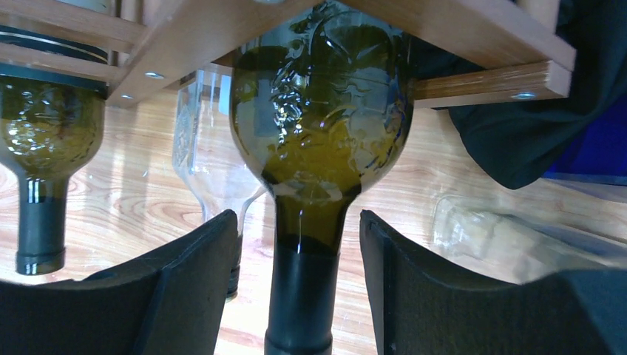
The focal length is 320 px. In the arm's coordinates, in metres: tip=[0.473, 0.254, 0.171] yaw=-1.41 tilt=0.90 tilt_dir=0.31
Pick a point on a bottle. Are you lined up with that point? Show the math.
Bottle: pixel (323, 103)
Where the gripper would land if it went straight down: (297, 217)
Gap right in the picture: about 0.018 m
Gap up in the picture: about 0.043 m
Picture right, in the arm's axes = (cos(yaw), sin(yaw)) = (cos(-1.41), sin(-1.41)) = (0.160, -0.987)
Picture up, in the arm's axes = (-sin(yaw), cos(yaw)) = (0.987, 0.160)
Move = gap right * picture right + gap up * picture up = 0.018 * (0.160, -0.987) + 0.043 * (0.987, 0.160) = (0.045, -0.011) m
New position = tip + move = (0.473, 0.254) + (0.045, -0.011) = (0.518, 0.243) m
Distance to move = sqrt(0.045^2 + (-0.011)^2) = 0.046 m
Lined up (within 0.02 m)? 0.046 >= 0.02, so no
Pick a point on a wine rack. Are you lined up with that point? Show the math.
Wine rack: pixel (495, 32)
Where the gripper would land if it went straight down: (297, 217)
Gap right in the picture: about 0.068 m
Gap up in the picture: about 0.059 m
Picture right, in the arm's axes = (cos(yaw), sin(yaw)) = (cos(-1.41), sin(-1.41)) = (0.160, -0.987)
Picture up, in the arm's axes = (-sin(yaw), cos(yaw)) = (0.987, 0.160)
Move = gap right * picture right + gap up * picture up = 0.068 * (0.160, -0.987) + 0.059 * (0.987, 0.160) = (0.069, -0.058) m
New position = tip + move = (0.473, 0.254) + (0.069, -0.058) = (0.542, 0.196) m
Distance to move = sqrt(0.069^2 + (-0.058)^2) = 0.090 m
Lined up (within 0.02 m)? 0.090 >= 0.02, so no
